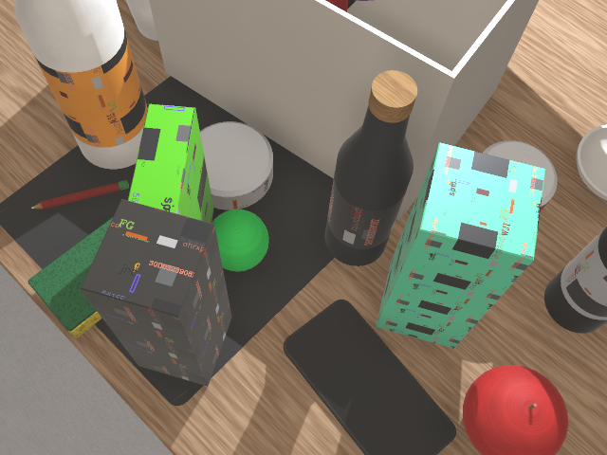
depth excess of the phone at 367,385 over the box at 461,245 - 0.151 m.
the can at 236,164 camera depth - 0.628 m.
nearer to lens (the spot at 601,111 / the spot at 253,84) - The spot at 253,84.
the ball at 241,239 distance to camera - 0.573 m.
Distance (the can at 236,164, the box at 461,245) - 0.275 m.
